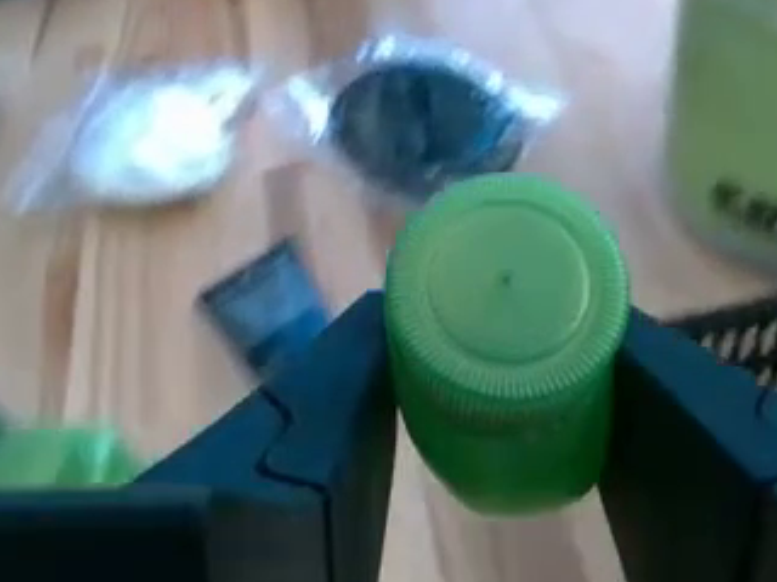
> How far should the jaws open to grab the green bottle at (506, 282)?
2 centimeters.
> How far back from the lens is the green bottle at (506, 282)?
8 centimeters.
> Longest visible extent of the green bottle at (506, 282)?
4 centimeters.
